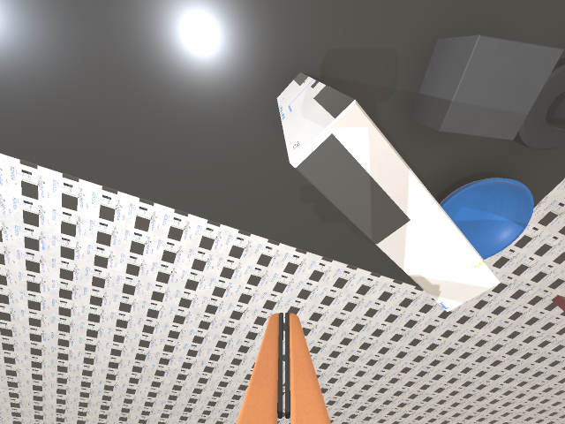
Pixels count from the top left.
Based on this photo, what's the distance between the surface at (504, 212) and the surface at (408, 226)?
Around 31.7 centimetres
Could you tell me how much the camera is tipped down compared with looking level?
Around 59 deg
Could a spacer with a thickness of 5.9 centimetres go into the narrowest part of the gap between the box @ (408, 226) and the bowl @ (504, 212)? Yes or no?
Yes
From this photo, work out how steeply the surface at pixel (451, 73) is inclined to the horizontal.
Around 90 deg
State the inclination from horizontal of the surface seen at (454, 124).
Around 0 deg
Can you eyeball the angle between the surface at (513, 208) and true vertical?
Around 43 deg
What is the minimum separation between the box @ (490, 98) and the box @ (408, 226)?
Around 5.3 centimetres
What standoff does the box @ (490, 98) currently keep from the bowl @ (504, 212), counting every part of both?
Around 5.4 centimetres
